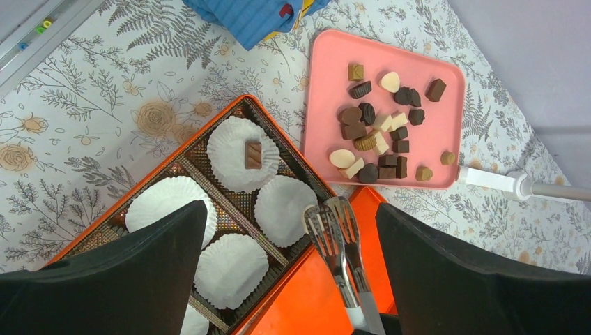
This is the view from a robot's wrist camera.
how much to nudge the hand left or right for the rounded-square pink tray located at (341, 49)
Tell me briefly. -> Roughly 6.8 cm right for the rounded-square pink tray.
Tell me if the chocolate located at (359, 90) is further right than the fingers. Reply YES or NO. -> YES.
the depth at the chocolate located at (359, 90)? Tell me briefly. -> About 44.2 cm from the camera.
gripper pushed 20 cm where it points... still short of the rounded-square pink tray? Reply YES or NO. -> YES.
